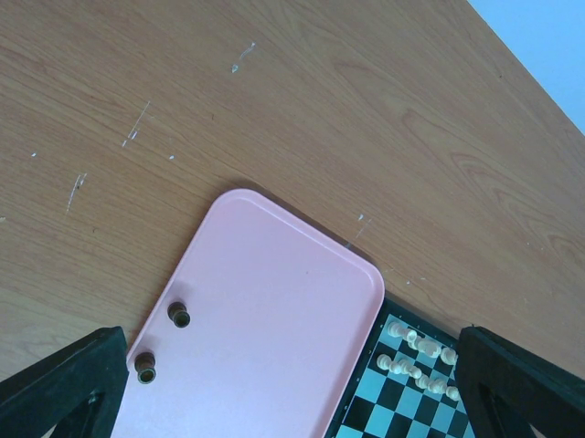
**What's the depth to the pink tray seen at (274, 300)?
(A) 0.20 meters
(B) 0.06 meters
(C) 0.11 meters
(D) 0.36 meters**
(D) 0.36 meters

**Quick check: how far is the surface at (334, 365) from the pink tray seen at (274, 300)?
(A) 0.07 meters
(B) 0.16 meters
(C) 0.04 meters
(D) 0.10 meters**
(D) 0.10 meters

**is the surface at (248, 234) further away than 0.2 meters from cam
(A) Yes
(B) No**
(A) Yes

**Which lies at a shorter distance from the camera: the surface at (294, 35) or the surface at (433, 140)?
(A) the surface at (294, 35)
(B) the surface at (433, 140)**
(A) the surface at (294, 35)

